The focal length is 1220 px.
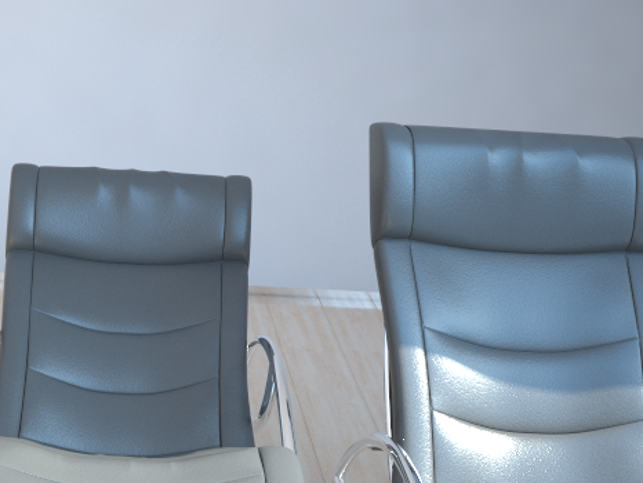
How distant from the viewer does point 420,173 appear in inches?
122

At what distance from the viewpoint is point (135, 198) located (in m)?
3.63

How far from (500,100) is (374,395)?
162cm

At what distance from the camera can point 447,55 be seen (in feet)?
18.0

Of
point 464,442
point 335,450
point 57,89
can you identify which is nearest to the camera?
point 464,442

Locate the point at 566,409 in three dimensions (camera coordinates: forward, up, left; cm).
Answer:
(305, -39, -58)

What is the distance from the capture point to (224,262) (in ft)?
12.0

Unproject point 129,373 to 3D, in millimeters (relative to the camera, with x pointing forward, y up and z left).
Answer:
(3338, -359, 524)

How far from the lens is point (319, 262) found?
567cm

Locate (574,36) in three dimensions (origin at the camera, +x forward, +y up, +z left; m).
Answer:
(5.54, 0.91, -1.12)

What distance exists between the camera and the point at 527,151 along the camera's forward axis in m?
3.15

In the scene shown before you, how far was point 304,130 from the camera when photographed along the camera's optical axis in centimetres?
548

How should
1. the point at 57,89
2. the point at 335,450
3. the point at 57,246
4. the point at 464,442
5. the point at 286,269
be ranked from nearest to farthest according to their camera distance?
the point at 464,442
the point at 57,246
the point at 335,450
the point at 57,89
the point at 286,269

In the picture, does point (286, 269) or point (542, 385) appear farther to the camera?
point (286, 269)

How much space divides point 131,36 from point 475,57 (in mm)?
1529

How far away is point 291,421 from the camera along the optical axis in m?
2.88

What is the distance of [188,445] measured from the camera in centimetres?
321

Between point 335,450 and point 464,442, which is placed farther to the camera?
point 335,450

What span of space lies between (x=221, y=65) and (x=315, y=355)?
133 cm

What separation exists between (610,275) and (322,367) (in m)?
1.89

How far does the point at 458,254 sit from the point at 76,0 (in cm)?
267

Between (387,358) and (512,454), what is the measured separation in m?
0.37

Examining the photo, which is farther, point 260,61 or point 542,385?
point 260,61
